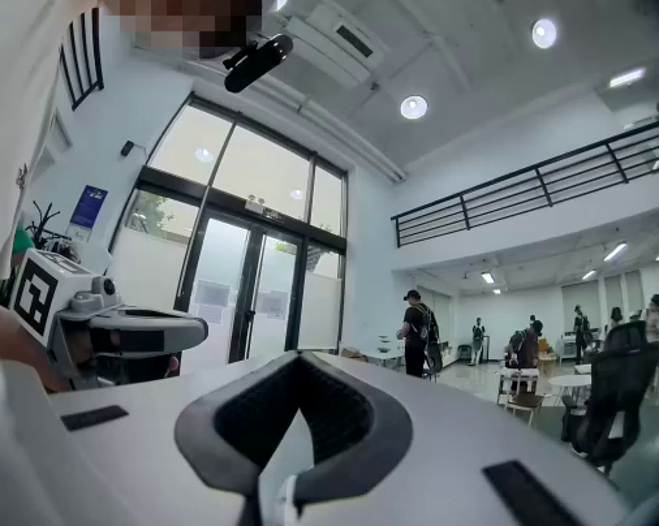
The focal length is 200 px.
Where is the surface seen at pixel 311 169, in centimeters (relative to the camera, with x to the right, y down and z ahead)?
(-31.0, -179.3, 354.2)

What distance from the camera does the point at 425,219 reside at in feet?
12.977

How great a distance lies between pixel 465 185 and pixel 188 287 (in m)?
4.895

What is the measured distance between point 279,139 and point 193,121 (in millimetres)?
1524

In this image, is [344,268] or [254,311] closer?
[254,311]

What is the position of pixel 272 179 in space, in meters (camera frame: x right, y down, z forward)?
(-0.907, -1.382, 2.964)

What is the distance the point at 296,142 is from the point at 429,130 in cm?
315.1

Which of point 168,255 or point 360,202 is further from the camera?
point 360,202

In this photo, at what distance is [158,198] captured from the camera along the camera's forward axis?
1821 mm

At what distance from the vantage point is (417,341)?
2.661m

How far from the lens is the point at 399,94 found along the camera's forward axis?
339.9 cm

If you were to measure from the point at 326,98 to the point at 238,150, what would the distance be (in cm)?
243.9

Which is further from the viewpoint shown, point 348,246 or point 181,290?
point 348,246

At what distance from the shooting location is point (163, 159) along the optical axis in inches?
73.89

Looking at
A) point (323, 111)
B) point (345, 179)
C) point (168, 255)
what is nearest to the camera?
point (168, 255)

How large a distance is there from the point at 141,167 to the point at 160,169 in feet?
0.866

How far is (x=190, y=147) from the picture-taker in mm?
2140

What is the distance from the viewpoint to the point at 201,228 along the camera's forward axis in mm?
2124

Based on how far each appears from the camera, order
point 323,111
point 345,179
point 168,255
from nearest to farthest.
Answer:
point 168,255
point 323,111
point 345,179

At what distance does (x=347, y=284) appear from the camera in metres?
3.507

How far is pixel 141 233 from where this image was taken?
1.660 metres

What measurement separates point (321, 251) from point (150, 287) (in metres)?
2.561

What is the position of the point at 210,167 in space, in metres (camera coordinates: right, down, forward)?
(-1.670, -1.374, 2.308)
